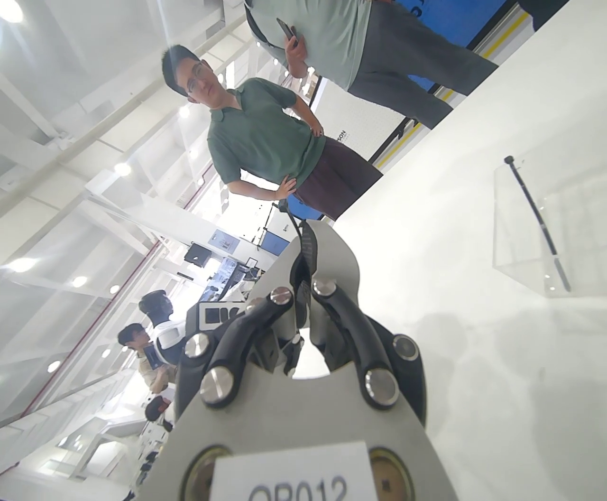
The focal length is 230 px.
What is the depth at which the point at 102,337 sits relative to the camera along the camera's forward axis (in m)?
3.850

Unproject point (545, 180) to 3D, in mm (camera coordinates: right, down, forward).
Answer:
(192, -47, 173)

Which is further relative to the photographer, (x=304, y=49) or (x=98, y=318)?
(x=98, y=318)

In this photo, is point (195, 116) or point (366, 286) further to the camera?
point (195, 116)

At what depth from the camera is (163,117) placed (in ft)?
10.205

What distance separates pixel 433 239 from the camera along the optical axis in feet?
0.878

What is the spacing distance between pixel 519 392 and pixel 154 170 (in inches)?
179.70

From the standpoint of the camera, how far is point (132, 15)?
246.8cm

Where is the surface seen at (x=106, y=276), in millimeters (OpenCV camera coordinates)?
(-3676, 679, 3852)

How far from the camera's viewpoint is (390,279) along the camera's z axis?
31.3 cm

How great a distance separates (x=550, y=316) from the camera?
135 mm

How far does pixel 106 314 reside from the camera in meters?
3.863

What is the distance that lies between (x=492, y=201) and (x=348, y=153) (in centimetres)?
90.4

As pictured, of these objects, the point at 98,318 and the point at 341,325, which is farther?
the point at 98,318

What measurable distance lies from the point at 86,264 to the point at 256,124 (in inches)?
168.61

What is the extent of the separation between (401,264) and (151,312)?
166.5 cm

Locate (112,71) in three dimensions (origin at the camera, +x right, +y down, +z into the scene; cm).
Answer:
(-243.8, -209.2, 259.1)

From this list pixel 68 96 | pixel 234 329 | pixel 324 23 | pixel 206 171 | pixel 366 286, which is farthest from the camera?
pixel 206 171

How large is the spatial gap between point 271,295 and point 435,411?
0.608 feet

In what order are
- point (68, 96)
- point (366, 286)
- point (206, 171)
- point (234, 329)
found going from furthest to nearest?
point (206, 171) → point (68, 96) → point (366, 286) → point (234, 329)

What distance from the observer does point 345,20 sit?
2.522 feet

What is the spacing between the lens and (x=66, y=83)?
2274mm

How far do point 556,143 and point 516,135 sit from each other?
5.6 cm
